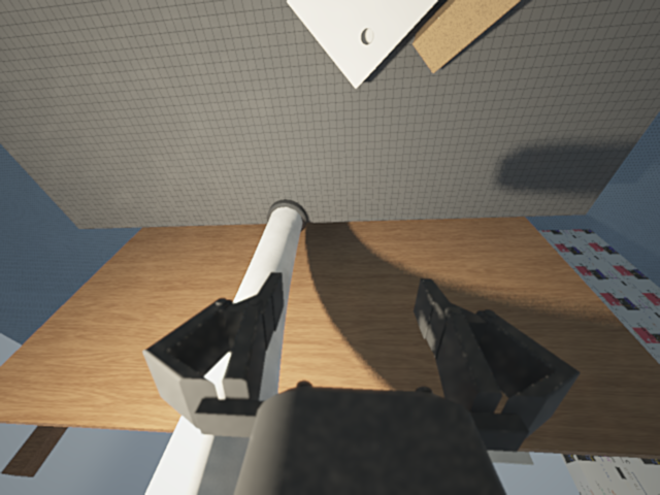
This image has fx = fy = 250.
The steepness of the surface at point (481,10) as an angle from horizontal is 24 degrees.
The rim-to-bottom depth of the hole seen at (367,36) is 1.8 centimetres.
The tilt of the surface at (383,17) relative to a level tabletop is 0 degrees.
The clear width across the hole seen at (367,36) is 1.7 centimetres.
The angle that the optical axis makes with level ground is 48 degrees.
